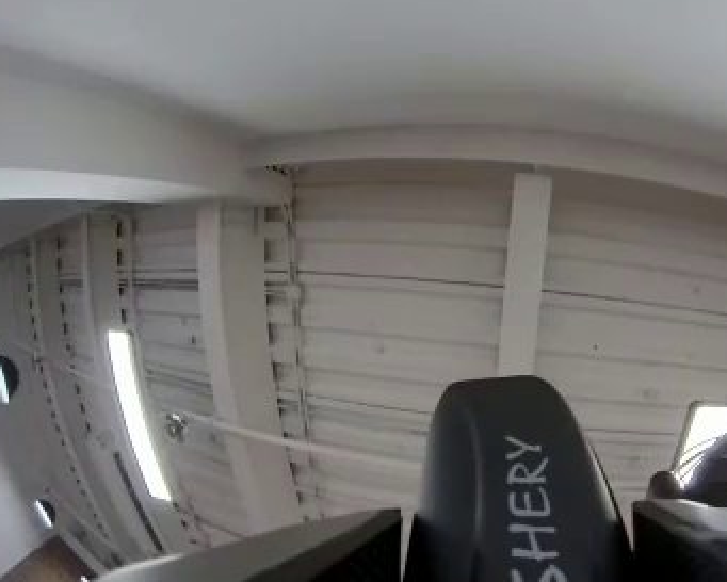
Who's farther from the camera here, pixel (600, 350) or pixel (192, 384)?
pixel (192, 384)

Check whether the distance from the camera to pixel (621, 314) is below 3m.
yes

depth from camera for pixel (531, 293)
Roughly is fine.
1.2m

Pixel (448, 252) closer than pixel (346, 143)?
no

